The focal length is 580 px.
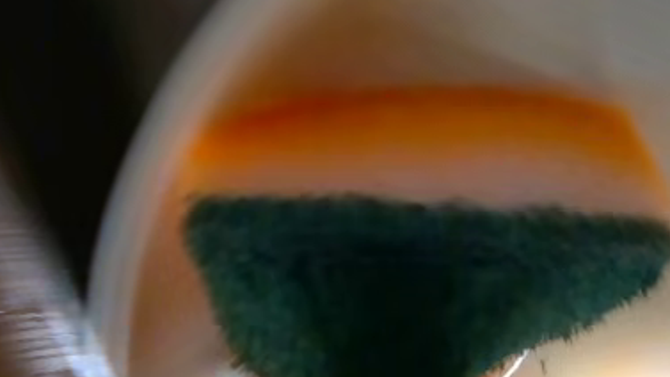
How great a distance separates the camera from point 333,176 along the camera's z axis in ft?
0.260

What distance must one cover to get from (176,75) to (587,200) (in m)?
0.060

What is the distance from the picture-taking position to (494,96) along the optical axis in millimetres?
79

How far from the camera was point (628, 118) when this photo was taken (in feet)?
0.252

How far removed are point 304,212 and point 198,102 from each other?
0.023 meters

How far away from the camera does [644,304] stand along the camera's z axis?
0.087 m

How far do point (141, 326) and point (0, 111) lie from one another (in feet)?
0.136

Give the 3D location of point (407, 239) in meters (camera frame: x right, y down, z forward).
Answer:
(0.010, 0.007, 0.075)

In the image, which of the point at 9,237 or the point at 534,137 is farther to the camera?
the point at 9,237

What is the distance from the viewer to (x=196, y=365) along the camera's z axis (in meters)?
0.107

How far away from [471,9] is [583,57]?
0.016 m

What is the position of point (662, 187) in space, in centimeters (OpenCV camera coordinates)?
(4.7, 0.0, 7.9)

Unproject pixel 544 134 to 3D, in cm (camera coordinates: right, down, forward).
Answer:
(2.9, -0.7, 7.7)

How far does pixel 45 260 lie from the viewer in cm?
10.1

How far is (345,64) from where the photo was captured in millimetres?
80

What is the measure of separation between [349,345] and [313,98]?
0.035 meters

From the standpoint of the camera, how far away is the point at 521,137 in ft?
0.254

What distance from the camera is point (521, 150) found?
7.7cm

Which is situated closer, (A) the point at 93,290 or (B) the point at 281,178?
(B) the point at 281,178

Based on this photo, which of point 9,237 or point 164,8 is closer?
point 164,8

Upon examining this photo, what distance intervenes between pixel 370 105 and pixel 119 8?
0.036m
